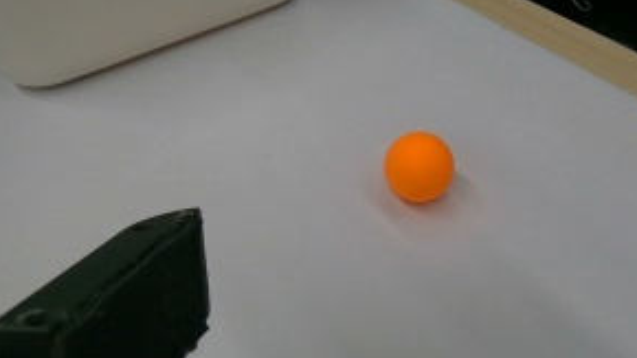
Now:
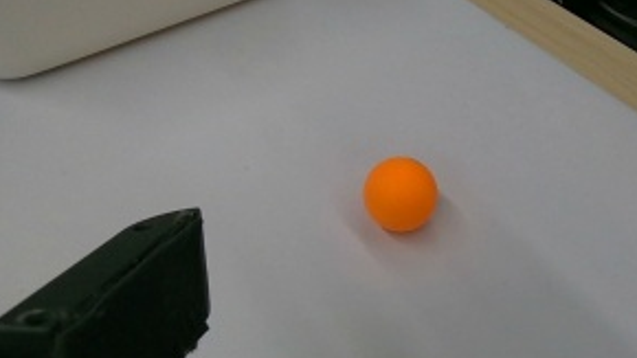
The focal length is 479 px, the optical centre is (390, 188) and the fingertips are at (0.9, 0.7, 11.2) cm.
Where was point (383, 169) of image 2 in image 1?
[402, 143]
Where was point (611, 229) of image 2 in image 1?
[622, 200]
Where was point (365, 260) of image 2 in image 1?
[388, 231]
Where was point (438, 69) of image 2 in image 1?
[443, 65]
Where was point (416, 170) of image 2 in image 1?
[433, 143]
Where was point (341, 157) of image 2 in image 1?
[358, 143]
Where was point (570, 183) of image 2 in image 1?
[578, 159]
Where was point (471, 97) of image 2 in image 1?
[476, 87]
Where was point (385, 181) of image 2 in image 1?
[405, 154]
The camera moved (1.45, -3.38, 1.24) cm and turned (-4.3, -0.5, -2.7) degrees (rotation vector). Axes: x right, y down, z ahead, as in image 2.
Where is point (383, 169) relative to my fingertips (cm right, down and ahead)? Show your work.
Same point in image 1: (402, 143)
Lens distortion: small
Corrected for the turn = (402, 143) rotated by (4.3, 0.5, 2.7) degrees = (409, 107)
Shift in y = 107 - 169 = -62 px
Pixels from centre = 107 - 188 = -81 px
Depth = (focal length * move down - pixels from centre * move ahead) / shift = (479 * (-3.38) - (-81) * 1.24) / (-62) = (-1619.02 - (-100.44)) / (-62) = -1518.58 / (-62) = 24.5 cm
Right of the camera = (x - centre x) * depth / focal length = (383 - 390) * 24.5 / 479 = -0.4 cm
Down from the camera = (y - centre y) * depth / focal length = (169 - 188) * 24.5 / 479 = -1.0 cm
Offset = (right, down, depth) - fingertips = (-0.4, -1.0, 24.5) - (0.9, 0.7, 11.2) = (-1.3, -1.7, 13.3) cm
Between the fingers? no
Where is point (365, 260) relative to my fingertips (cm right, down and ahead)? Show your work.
Same point in image 1: (388, 231)
Lens distortion: small
Corrected for the turn = (388, 231) rotated by (4.3, 0.5, 2.7) degrees = (391, 195)
Shift in y = 195 - 260 = -65 px
Pixels from centre = 195 - 188 = 7 px
Depth = (focal length * move down - pixels from centre * move ahead) / shift = (479 * (-3.38) - 7 * 1.24) / (-65) = (-1619.02 - 8.68) / (-65) = -1627.7 / (-65) = 25.0 cm
Right of the camera = (x - centre x) * depth / focal length = (365 - 390) * 25.0 / 479 = -1.3 cm
Down from the camera = (y - centre y) * depth / focal length = (260 - 188) * 25.0 / 479 = 3.8 cm
Offset = (right, down, depth) - fingertips = (-1.3, 3.8, 25.0) - (0.9, 0.7, 11.2) = (-2.2, 3.1, 13.8) cm
Between the fingers? no
